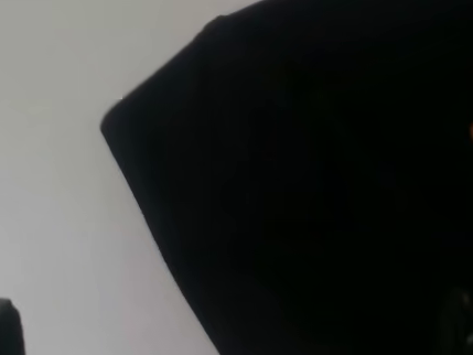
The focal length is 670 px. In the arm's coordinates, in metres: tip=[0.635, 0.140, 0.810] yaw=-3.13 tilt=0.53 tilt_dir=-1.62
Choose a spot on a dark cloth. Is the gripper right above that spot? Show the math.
Dark cloth: at (319, 196)
Where the gripper would land: (199, 286)
Offset right in the picture ≈ 0.036 m
Offset up in the picture ≈ 0.028 m
Picture right, in the arm's axes = (cos(yaw), sin(yaw)) = (cos(-3.13), sin(-3.13)) = (-1.000, -0.012)
Picture up, in the arm's axes = (-sin(yaw), cos(yaw)) = (0.012, -1.000)
Move = offset right × picture right + offset up × picture up = 0.036 × (-1.000, -0.012) + 0.028 × (0.012, -1.000) = (-0.036, -0.028) m
Goal = tip + move = (0.635, 0.140) + (-0.036, -0.028) = (0.599, 0.112) m
Length of the move = √((-0.036)² + (-0.028)²) = 0.046 m
Lined up (within 0.02 m)? 0.046 ≥ 0.02, so no
